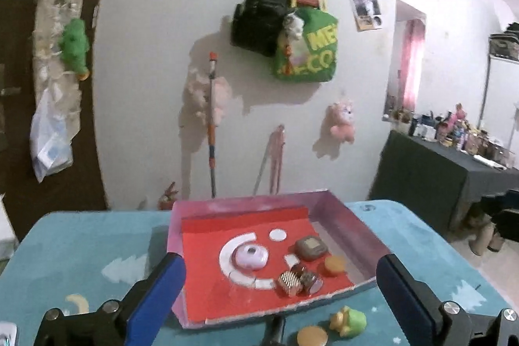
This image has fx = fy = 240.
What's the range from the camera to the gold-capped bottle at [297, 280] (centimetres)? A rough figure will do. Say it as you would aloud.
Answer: Thirty-three centimetres
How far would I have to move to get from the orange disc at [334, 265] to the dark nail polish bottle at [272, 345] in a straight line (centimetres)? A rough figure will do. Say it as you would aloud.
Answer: Seventeen centimetres
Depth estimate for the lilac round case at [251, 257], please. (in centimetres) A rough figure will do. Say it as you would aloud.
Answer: Thirty-six centimetres
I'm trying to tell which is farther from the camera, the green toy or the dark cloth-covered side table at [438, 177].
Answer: The dark cloth-covered side table
